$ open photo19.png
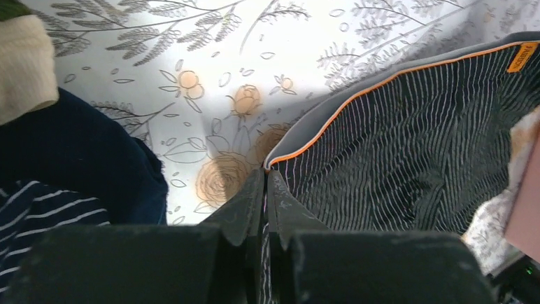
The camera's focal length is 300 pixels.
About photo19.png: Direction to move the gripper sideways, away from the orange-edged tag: left.
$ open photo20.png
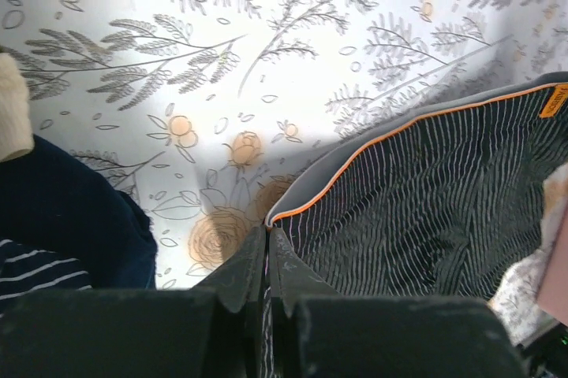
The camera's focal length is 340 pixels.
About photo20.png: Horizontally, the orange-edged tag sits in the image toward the right.
